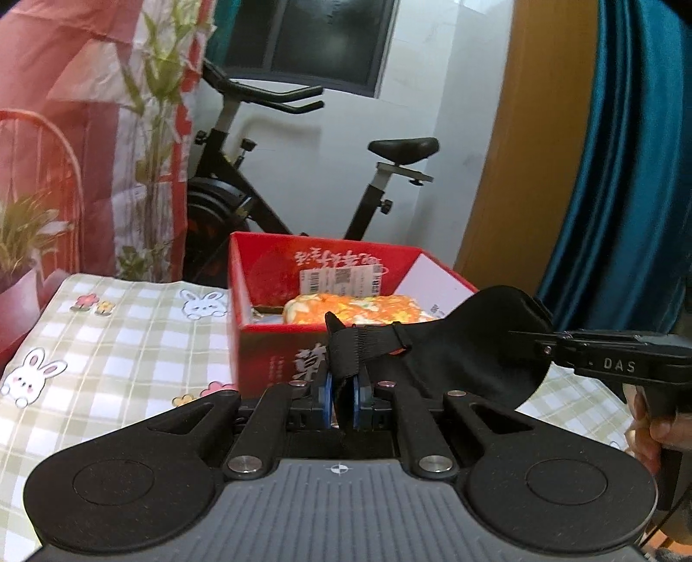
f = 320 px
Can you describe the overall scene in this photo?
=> A black gripper is in the foreground, with a checked tablecloth decorated with bunnies and flowers beyond it. An open red box and a piece of black fabric are in the middle, and a hand holds a black device on the right. An exercise bike, a window and curtains are in the background.
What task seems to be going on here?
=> A black fabric item is being handled with grippers next to an open box.
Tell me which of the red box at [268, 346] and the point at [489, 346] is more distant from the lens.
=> The red box.
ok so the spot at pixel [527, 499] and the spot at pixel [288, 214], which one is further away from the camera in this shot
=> The spot at pixel [288, 214].
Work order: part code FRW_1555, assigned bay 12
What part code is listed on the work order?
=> FRW_1555
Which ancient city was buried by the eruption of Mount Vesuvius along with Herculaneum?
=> Pompeii was buried along with Herculaneum in 79 AD.
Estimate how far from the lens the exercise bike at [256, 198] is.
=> 1.061 metres.
